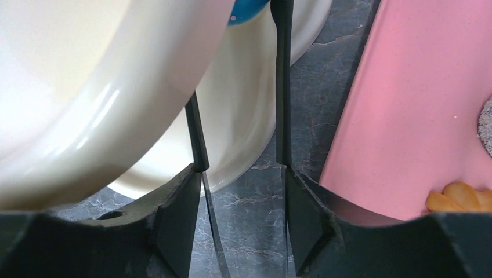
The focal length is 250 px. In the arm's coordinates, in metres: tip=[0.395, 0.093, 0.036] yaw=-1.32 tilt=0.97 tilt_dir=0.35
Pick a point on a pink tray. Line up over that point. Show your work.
Pink tray: pixel (407, 147)
Going straight down, the gripper lands at: (247, 166)
Error right in the picture ~ 0.102 m
Error up in the picture ~ 0.013 m
Picture right, in the arm's axes = (cos(yaw), sin(yaw)) = (cos(-1.32), sin(-1.32)) = (0.248, -0.969)
Picture up, in the arm's axes = (-sin(yaw), cos(yaw)) = (0.969, 0.248)
Move = error right * picture right + error up * picture up = 0.102 * (0.248, -0.969) + 0.013 * (0.969, 0.248) = (0.038, -0.096) m
Goal = tip + move = (0.395, 0.093) + (0.038, -0.096) = (0.433, -0.003) m
Distance to move = sqrt(0.038**2 + (-0.096)**2) = 0.103 m
Lined up before the move (within 0.02 m)? 0.103 >= 0.02, so no
